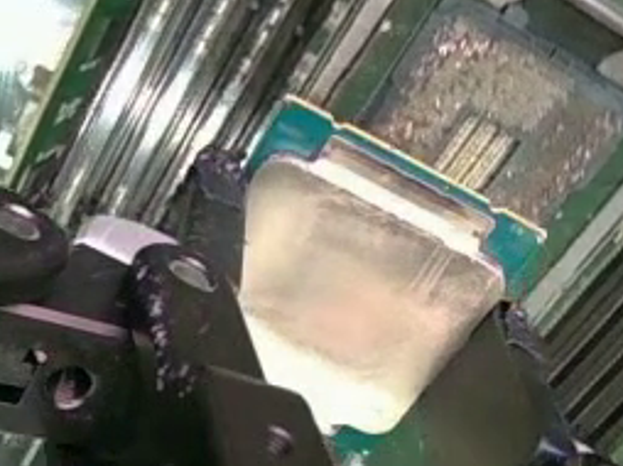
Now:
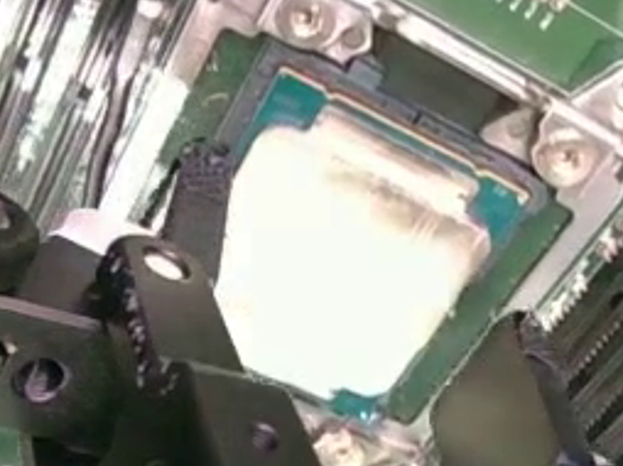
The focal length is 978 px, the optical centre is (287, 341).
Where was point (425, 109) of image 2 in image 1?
[559, 45]
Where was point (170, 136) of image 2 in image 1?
[360, 60]
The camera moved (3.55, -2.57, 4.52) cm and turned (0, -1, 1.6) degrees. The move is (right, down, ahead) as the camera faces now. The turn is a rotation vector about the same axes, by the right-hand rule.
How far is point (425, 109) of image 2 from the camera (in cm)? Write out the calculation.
Match in image 1: (559, 45)
Lens distortion: small
Without the rotation = (559, 45) rotated by (0, 1, -1.6) degrees = (569, 36)
Shift in x = 569 - 425 = 144 px
Pixels from centre = 569 - 287 = 282 px
Depth = (focal length * move right - pixels from centre * move ahead) / shift = (978 * 3.55 - 282 * 4.52) / 144 = (3471.9 - 1274.64) / 144 = 2197.26 / 144 = 15.3 cm
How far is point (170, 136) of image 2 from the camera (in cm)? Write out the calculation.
Match in image 1: (360, 60)
Lens distortion: small
Without the rotation = (360, 60) rotated by (0, 1, -1.6) degrees = (369, 57)
Shift in x = 369 - 170 = 199 px
Pixels from centre = 369 - 287 = 82 px
Depth = (focal length * move right - pixels from centre * move ahead) / shift = (978 * 3.55 - 82 * 4.52) / 199 = (3471.9 - 370.64) / 199 = 3101.26 / 199 = 15.6 cm
